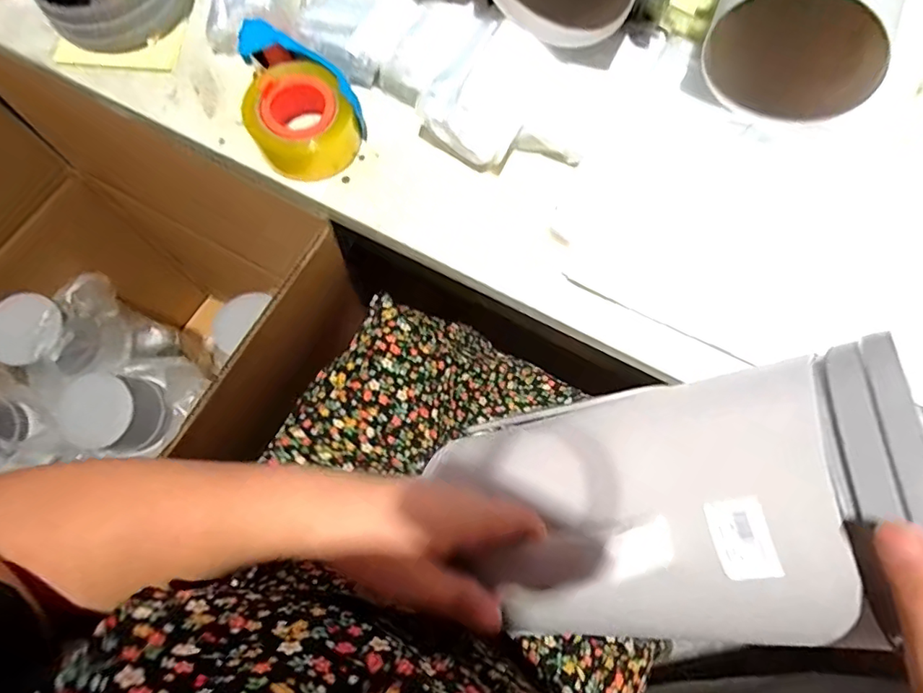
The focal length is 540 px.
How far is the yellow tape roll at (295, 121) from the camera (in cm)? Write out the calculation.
Edge pixels: (241, 121), (358, 121)
Physical size ≈ 12.1 cm
Size in the image = 358 - 241 = 117 px
Distance = focal length × physical size / size in the image = 540 × 12.1 / 117 = 55.8 cm
